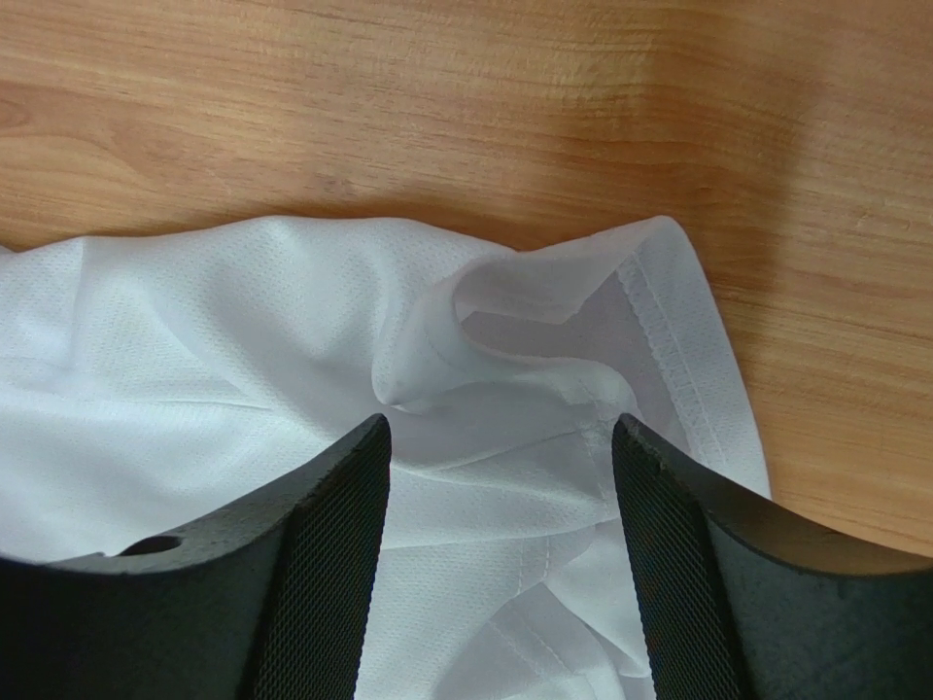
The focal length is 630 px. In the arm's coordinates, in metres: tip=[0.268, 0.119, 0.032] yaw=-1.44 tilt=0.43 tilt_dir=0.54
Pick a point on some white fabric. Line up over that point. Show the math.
White fabric: at (132, 372)
Going straight down, the gripper lands at: (509, 407)
Gap right in the picture ≈ -0.105 m
Gap up in the picture ≈ 0.001 m
Picture right, in the arm's axes = (cos(yaw), sin(yaw)) = (cos(-1.44), sin(-1.44)) = (0.130, -0.991)
Picture up, in the arm's axes = (-sin(yaw), cos(yaw)) = (0.991, 0.130)
Move = gap right × picture right + gap up × picture up = -0.105 × (0.130, -0.991) + 0.001 × (0.991, 0.130) = (-0.013, 0.104) m
New position = tip + move = (0.268, 0.119) + (-0.013, 0.104) = (0.255, 0.223) m
Distance to move = √((-0.013)² + 0.104²) = 0.105 m
Lined up before moving (within 0.02 m)? 0.105 ≥ 0.02, so no
